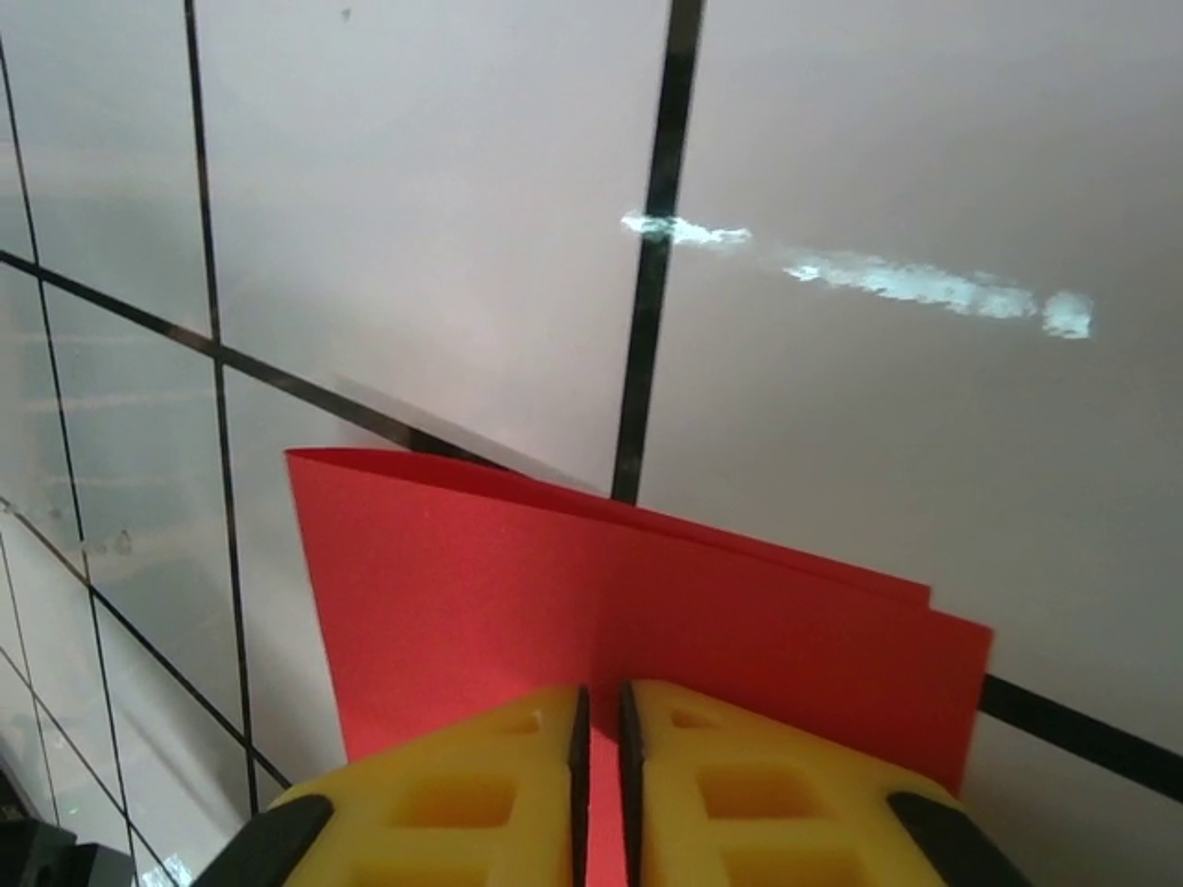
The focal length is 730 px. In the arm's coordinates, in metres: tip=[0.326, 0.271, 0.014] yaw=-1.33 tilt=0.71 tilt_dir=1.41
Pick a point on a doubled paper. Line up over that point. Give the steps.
Doubled paper: pixel (555, 592)
Where the gripper would land: (607, 720)
Error right in the picture ≈ -0.006 m
Error up in the picture ≈ 0.017 m
Picture right, in the arm's axes = (cos(yaw), sin(yaw)) = (cos(-1.33), sin(-1.33)) = (0.238, -0.971)
Picture up, in the arm's axes = (-sin(yaw), cos(yaw)) = (0.971, 0.238)
Move = error right × picture right + error up × picture up = -0.006 × (0.238, -0.971) + 0.017 × (0.971, 0.238) = (0.015, 0.010) m
Target = tip + move = (0.326, 0.271) + (0.015, 0.010) = (0.341, 0.281) m
Distance to move = √(0.015² + 0.010²) = 0.018 m
Lined up before moving (within 0.02 m)? 0.018 < 0.02, so yes
